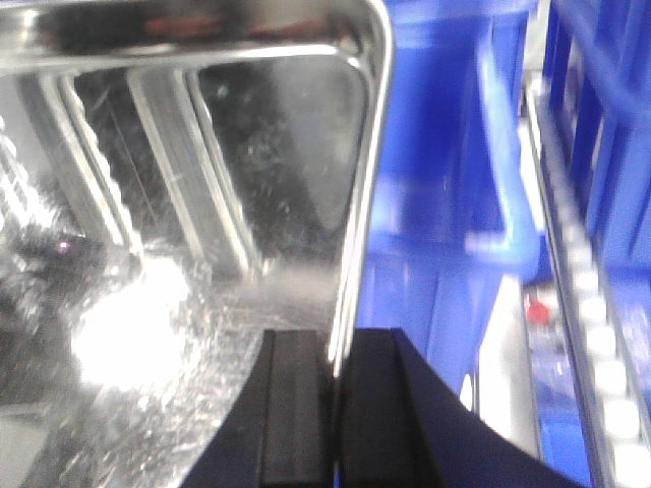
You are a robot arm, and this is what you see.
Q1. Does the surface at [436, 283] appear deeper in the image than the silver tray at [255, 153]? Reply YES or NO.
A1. YES

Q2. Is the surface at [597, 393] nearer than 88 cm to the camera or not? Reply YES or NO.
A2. YES

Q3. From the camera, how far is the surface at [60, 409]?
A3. Estimated at 22.7 cm.

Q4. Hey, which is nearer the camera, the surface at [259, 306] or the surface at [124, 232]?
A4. Pretty sure it's the surface at [259, 306].

